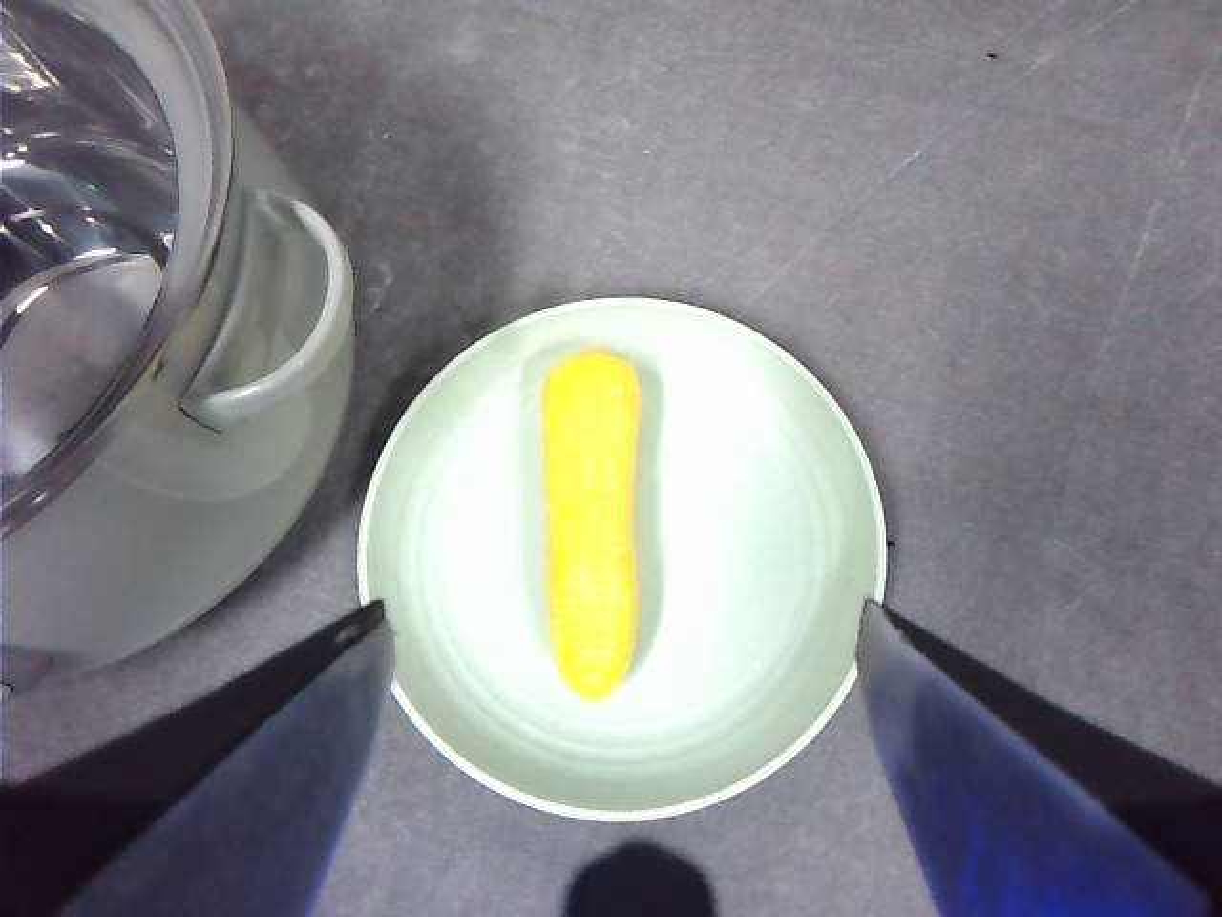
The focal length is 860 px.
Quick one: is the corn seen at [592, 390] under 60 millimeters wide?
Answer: yes
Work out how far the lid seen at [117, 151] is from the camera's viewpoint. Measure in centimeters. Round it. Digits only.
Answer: 35
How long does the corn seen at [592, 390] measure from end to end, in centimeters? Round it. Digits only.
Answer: 13
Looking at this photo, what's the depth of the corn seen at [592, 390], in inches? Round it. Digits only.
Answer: 13
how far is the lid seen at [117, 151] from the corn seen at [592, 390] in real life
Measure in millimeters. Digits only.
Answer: 215
